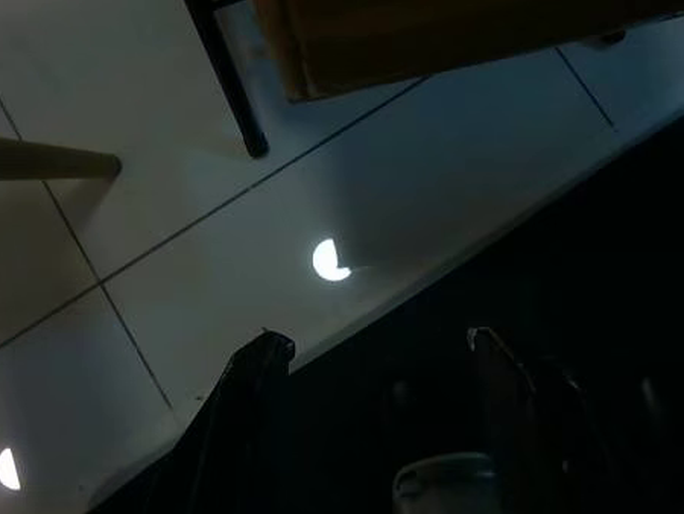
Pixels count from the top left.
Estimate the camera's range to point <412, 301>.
71 centimeters.
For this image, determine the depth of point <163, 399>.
73 centimeters.
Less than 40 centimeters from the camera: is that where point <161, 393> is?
No.
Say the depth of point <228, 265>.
73 centimeters.
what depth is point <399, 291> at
71 centimeters.
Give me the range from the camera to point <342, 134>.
72 centimeters.
